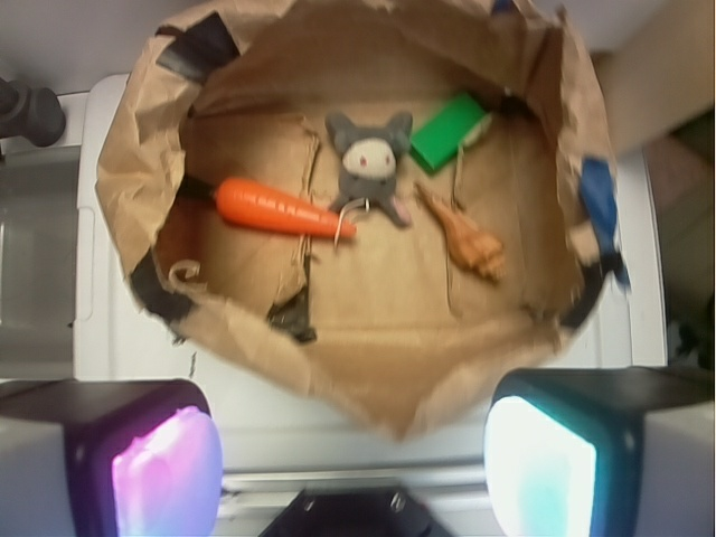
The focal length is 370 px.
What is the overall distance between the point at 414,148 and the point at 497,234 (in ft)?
0.28

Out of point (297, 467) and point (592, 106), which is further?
point (297, 467)

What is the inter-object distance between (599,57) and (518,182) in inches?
4.94

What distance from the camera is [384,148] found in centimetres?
22.8

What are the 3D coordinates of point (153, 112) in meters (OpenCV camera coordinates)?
(-0.085, -0.074, 0.163)

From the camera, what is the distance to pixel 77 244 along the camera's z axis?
0.858ft

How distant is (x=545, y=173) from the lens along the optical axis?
25.8 cm

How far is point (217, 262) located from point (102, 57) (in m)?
0.18

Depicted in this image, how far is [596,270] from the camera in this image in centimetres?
14.6

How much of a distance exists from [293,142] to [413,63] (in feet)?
0.34

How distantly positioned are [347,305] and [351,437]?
91 millimetres

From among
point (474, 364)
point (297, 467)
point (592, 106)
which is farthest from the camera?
point (297, 467)

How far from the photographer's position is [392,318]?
256 mm

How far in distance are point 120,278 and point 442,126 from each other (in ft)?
0.83

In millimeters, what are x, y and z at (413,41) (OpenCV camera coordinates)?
(48, -154, 237)

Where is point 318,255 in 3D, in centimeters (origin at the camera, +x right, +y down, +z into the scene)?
(-1.5, -1.3, 25.9)

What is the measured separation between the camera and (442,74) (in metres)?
0.26

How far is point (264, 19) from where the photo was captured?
17.8 centimetres

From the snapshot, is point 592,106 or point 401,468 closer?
point 592,106

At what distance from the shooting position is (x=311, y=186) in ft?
0.87

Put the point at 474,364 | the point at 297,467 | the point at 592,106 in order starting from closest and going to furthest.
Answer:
1. the point at 474,364
2. the point at 592,106
3. the point at 297,467

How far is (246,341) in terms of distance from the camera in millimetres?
139

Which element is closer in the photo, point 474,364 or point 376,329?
point 474,364
